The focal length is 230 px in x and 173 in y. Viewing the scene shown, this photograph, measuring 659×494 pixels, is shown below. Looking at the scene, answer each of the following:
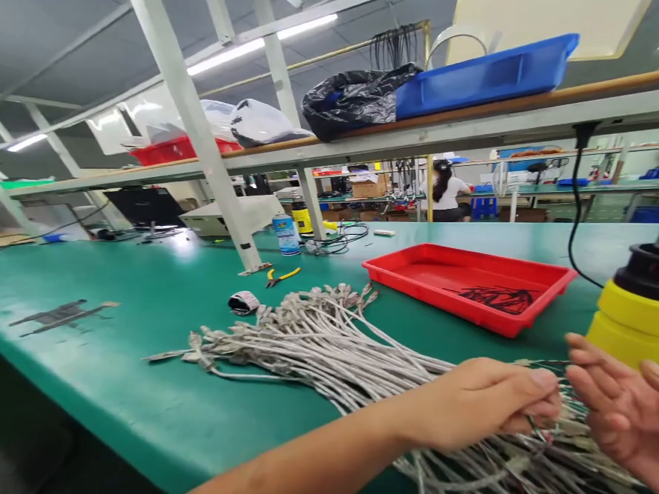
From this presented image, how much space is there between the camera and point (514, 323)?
0.28m

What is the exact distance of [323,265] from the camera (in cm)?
88.4

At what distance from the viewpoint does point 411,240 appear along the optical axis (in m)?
1.19

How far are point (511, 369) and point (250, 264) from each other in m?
0.75

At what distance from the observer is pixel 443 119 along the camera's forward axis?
0.34 meters

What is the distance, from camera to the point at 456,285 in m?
0.49

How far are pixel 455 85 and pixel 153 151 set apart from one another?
0.89 metres

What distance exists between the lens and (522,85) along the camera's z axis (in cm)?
25.9

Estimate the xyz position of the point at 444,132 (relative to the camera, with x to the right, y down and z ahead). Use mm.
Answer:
(190, -253, 351)

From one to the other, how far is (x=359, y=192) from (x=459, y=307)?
3.25 meters

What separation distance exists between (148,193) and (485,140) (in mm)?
1959

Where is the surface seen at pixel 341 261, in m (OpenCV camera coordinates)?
(0.051, 0.075, 0.883)

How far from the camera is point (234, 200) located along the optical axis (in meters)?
0.71

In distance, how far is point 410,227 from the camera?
126.5 centimetres

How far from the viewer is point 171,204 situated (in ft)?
5.68

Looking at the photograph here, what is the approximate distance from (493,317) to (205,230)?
1680 millimetres

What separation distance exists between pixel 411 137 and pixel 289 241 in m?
0.64

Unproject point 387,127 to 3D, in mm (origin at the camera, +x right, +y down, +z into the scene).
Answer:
(99, -271, 378)
